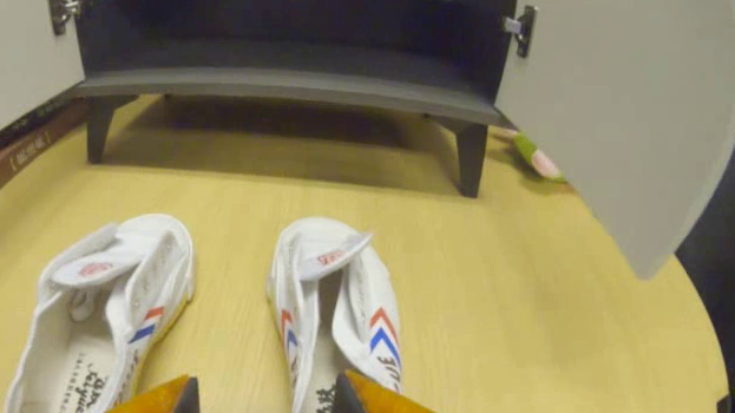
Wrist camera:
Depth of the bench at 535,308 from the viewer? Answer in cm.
roughly 31.8 cm
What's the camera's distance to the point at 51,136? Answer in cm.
roughly 41.2 cm
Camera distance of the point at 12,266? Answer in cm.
roughly 22.7 cm
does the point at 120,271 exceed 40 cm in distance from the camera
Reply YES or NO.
NO
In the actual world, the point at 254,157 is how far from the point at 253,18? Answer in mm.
roughly 320 mm
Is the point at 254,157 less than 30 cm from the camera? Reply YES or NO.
NO
